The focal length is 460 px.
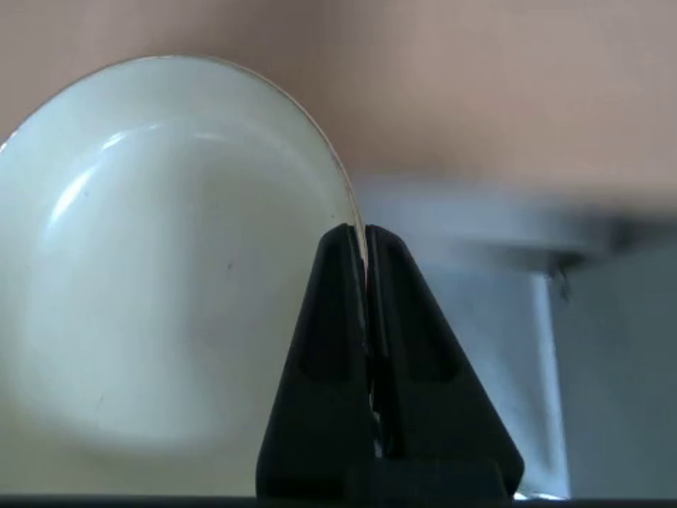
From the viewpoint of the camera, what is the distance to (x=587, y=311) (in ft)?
2.011

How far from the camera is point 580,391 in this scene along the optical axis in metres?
0.659

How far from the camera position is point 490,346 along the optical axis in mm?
878

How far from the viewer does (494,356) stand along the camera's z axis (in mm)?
875

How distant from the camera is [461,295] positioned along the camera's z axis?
90.1cm

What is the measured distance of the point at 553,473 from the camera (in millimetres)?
826

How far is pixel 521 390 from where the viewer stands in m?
0.857

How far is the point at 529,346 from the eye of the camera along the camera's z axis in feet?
2.832

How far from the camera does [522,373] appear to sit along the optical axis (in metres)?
0.860

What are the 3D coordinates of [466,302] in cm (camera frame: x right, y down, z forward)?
(24.5, 9.4, 89.8)
